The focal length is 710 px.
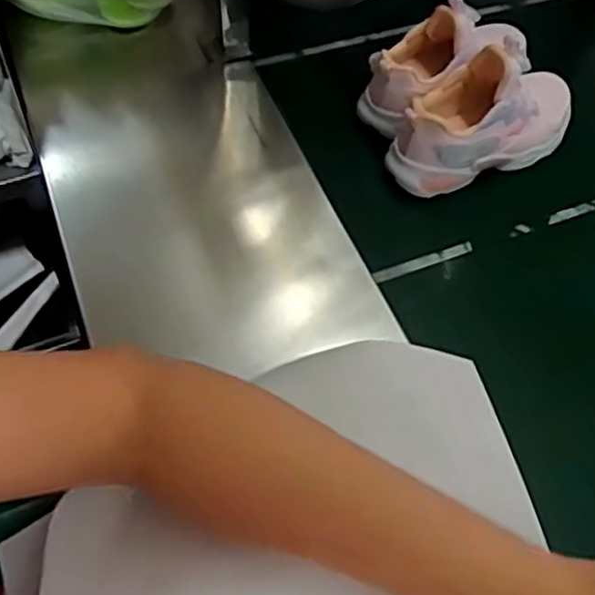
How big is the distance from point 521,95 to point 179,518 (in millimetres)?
505

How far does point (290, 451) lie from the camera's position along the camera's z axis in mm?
365

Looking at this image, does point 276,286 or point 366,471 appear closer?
point 366,471

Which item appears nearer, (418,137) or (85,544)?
(85,544)

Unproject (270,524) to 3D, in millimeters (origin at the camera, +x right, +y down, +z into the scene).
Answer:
(-14, 112, 374)

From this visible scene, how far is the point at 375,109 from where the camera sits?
0.72 m

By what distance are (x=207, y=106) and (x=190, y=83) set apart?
0.181 ft

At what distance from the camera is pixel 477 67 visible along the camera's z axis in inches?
26.31

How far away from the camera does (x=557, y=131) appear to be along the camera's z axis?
721 mm

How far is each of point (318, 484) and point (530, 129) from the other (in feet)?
1.57

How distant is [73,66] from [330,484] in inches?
26.10

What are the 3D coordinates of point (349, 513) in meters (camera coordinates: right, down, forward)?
(0.025, 0.103, 0.359)

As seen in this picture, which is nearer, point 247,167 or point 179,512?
point 179,512

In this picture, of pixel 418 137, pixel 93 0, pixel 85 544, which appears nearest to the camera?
pixel 85 544

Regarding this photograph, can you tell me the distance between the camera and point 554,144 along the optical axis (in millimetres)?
724

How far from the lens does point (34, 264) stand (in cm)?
102.5

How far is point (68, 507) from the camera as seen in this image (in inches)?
17.38

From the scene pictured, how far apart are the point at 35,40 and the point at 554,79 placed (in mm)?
586

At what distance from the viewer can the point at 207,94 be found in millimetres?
1080

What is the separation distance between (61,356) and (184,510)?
0.10 metres

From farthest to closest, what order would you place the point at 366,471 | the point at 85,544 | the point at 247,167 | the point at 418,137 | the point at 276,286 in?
1. the point at 276,286
2. the point at 247,167
3. the point at 418,137
4. the point at 85,544
5. the point at 366,471

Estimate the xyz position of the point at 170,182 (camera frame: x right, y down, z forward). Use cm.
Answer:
(-24.4, -22.4, 135.8)

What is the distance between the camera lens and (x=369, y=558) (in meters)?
0.36
